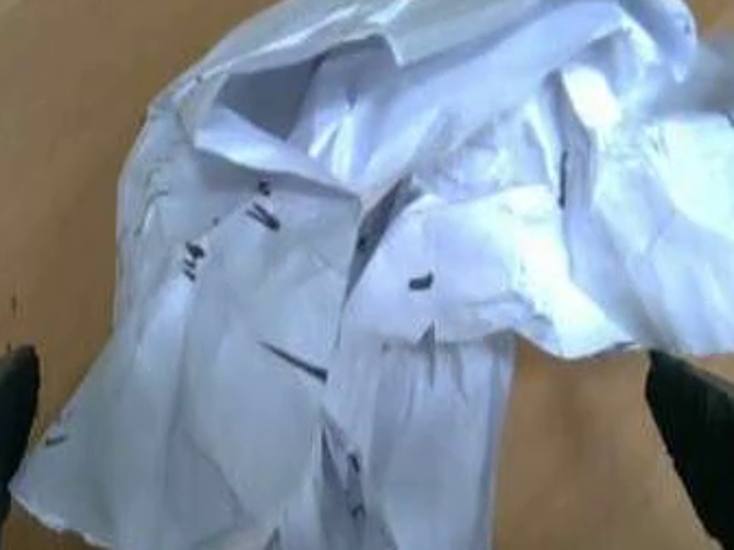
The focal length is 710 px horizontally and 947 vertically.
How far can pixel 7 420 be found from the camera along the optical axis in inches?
4.00

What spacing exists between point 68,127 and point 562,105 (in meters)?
0.137

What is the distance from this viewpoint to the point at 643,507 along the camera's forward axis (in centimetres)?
15.7

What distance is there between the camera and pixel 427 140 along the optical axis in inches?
4.67

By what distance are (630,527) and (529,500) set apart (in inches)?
0.82

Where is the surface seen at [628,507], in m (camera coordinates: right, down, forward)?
(0.055, 0.038, 0.157)

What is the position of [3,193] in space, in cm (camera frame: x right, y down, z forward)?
(-10.2, -1.8, 18.4)

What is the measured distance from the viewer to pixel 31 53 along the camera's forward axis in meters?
0.205

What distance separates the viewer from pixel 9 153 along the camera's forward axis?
190 millimetres

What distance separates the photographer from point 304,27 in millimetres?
123

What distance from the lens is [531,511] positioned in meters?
0.155

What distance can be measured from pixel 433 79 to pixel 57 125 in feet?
0.408

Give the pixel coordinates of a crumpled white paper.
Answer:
(416, 420)

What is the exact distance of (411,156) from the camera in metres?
0.118

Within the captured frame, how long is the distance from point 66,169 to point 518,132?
0.126 meters
